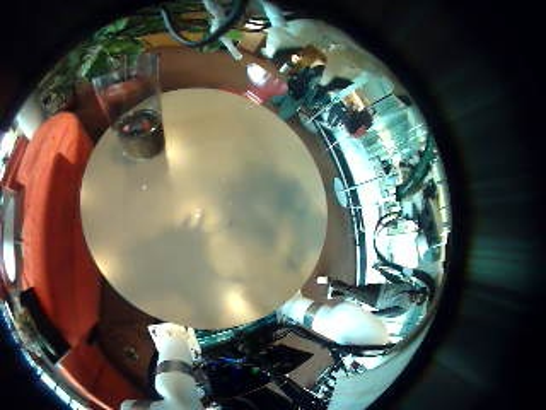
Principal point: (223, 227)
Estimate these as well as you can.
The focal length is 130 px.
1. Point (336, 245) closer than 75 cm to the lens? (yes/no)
no
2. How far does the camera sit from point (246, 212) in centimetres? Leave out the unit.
35.6
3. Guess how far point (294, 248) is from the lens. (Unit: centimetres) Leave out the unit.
39.2
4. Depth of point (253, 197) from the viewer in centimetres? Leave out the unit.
36.9
